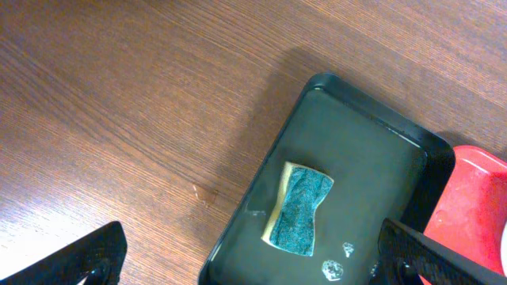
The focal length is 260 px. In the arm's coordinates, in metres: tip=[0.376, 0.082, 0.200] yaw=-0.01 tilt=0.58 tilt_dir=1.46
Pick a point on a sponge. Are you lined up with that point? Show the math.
Sponge: pixel (305, 184)
Going straight down, the gripper lands at: (242, 194)
Error right in the picture: about 0.068 m
Error up in the picture: about 0.011 m
Picture right, in the arm's axes = (cos(yaw), sin(yaw)) = (cos(-0.01), sin(-0.01)) = (1.000, -0.010)
Picture up, in the arm's axes = (-sin(yaw), cos(yaw)) = (0.010, 1.000)
Move = error right * picture right + error up * picture up = 0.068 * (1.000, -0.010) + 0.011 * (0.010, 1.000) = (0.068, 0.010) m
Goal = tip + move = (0.376, 0.082) + (0.068, 0.010) = (0.444, 0.092) m
Distance to move = sqrt(0.068^2 + 0.010^2) = 0.069 m
Lined up (within 0.02 m)? 0.069 >= 0.02, so no
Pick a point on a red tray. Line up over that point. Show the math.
Red tray: pixel (465, 226)
Going straight down, the gripper lands at: (242, 194)
Error right in the picture: about 0.276 m
Error up in the picture: about -0.040 m
Picture right, in the arm's axes = (cos(yaw), sin(yaw)) = (cos(-0.01), sin(-0.01)) = (1.000, -0.010)
Picture up, in the arm's axes = (-sin(yaw), cos(yaw)) = (0.010, 1.000)
Move = error right * picture right + error up * picture up = 0.276 * (1.000, -0.010) + (-0.040) * (0.010, 1.000) = (0.276, -0.043) m
Goal = tip + move = (0.376, 0.082) + (0.276, -0.043) = (0.652, 0.039) m
Distance to move = sqrt(0.276^2 + (-0.043)^2) = 0.279 m
Already lined up (within 0.02 m)? 0.279 >= 0.02, so no
